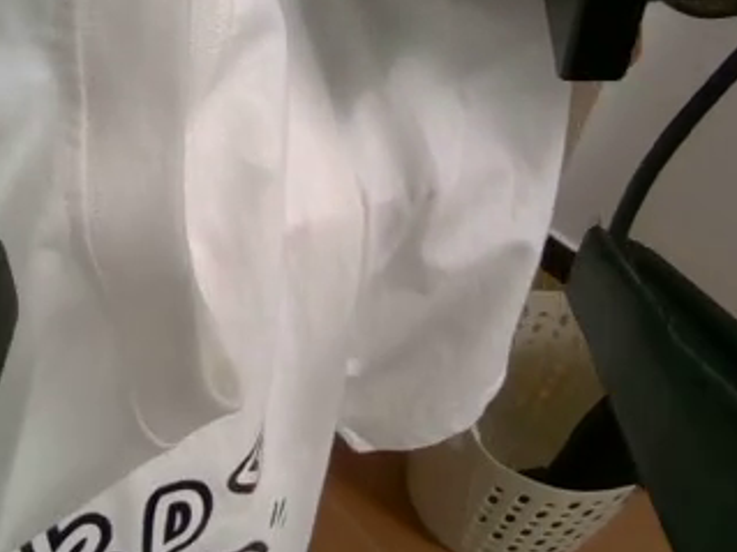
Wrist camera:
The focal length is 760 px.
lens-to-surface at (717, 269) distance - 1.59 m
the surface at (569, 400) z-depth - 1.41 m
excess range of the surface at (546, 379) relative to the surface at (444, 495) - 0.21 m
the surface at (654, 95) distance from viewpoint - 1.51 m
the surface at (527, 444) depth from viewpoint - 1.44 m
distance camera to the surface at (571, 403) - 1.41 m
